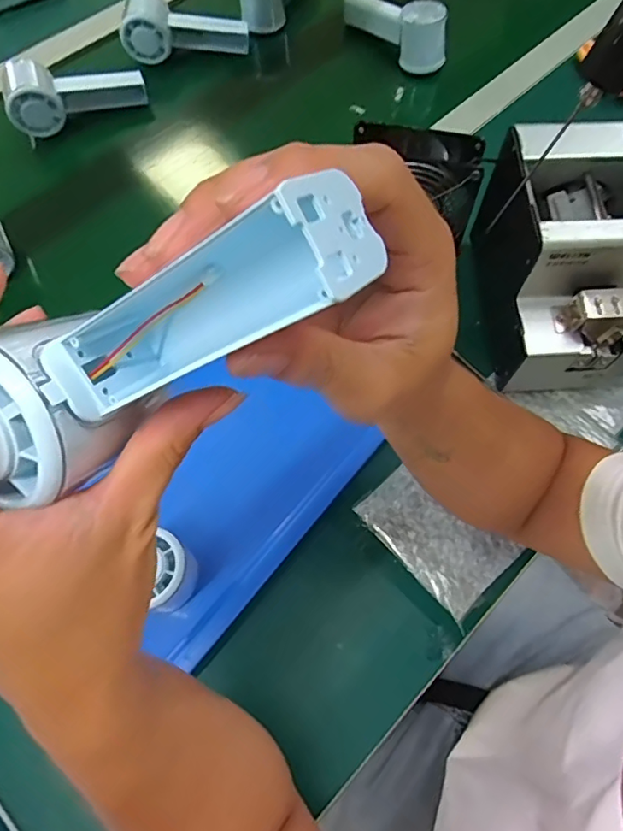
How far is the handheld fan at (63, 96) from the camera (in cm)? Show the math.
Edges: (2, 91), (147, 105)
Actual size ≈ 17.0 cm
Size in the image = √((147 − 2)² + (105 − 91)²) = 146 px
Focal length ≈ 540 px
Depth = focal length × actual size / size in the image = 540 × 17.0 / 146 = 62.9 cm
